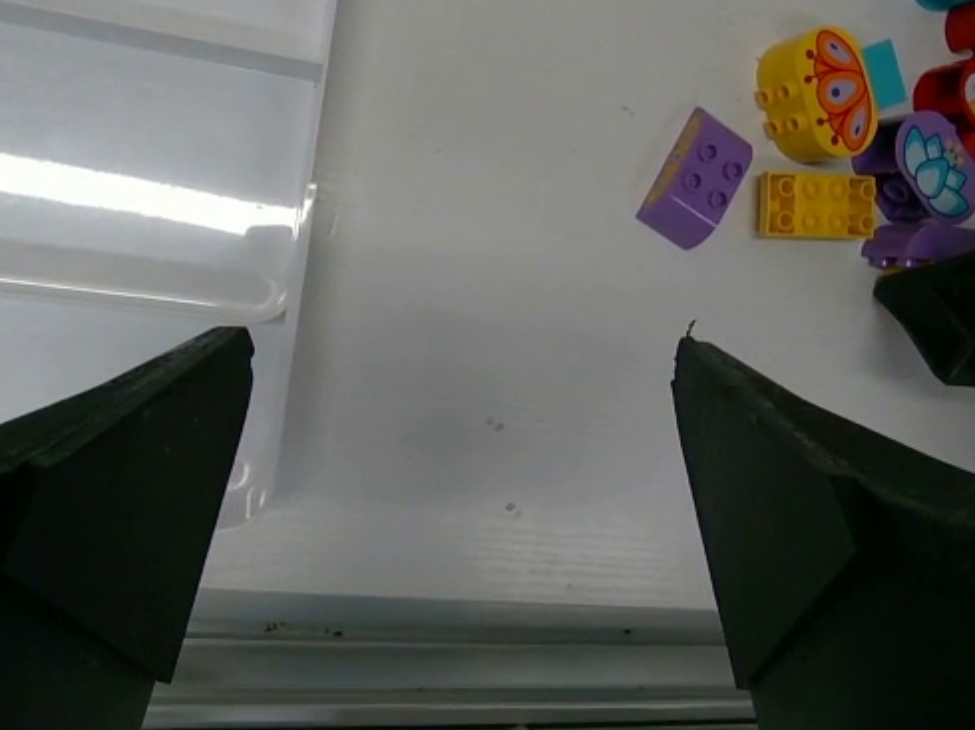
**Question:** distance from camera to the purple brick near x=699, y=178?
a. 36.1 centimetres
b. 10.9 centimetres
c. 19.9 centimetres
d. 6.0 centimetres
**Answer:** a

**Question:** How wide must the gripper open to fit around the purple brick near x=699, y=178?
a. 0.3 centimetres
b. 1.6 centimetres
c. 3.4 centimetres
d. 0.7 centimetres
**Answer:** c

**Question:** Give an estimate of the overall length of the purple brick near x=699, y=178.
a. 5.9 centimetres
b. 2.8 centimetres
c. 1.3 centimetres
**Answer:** a

